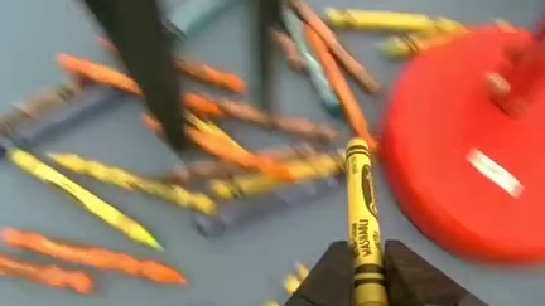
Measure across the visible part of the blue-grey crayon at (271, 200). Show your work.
Real span ≈ 8.2 cm
Opposite edges: (197, 228), (337, 177)
Apparent span = √((337 - 197)² + (228 - 177)²) = 149 px
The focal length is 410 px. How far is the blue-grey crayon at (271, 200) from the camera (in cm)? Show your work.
Depth = focal length · real span / apparent span = 410 · 8.2 / 149 = 22.6 cm
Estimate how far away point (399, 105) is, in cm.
23.2
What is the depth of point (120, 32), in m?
0.11
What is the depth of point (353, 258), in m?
0.10
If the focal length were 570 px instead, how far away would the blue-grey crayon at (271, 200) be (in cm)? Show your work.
Depth = focal length · real span / apparent span = 570 · 8.2 / 149 = 31.4 cm
